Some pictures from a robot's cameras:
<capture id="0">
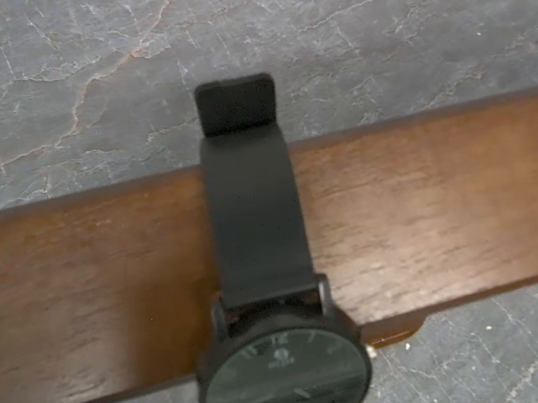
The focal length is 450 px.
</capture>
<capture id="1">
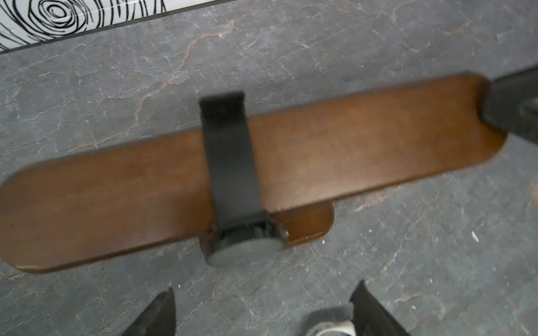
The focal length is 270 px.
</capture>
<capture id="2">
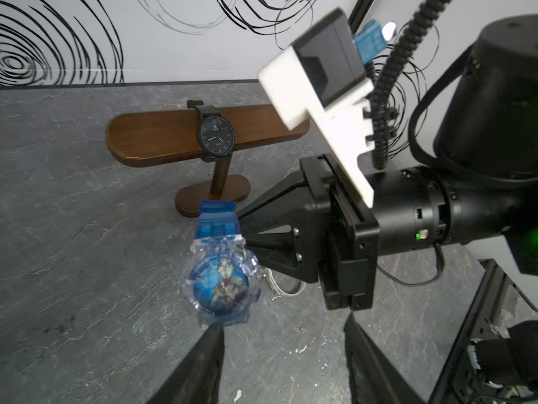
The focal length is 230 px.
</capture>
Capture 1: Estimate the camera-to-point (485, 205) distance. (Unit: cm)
27.7 centimetres

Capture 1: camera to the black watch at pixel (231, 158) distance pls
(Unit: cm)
11.8 centimetres

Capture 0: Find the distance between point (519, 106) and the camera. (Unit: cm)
11.2 centimetres

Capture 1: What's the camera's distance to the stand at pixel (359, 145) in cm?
12.8 centimetres

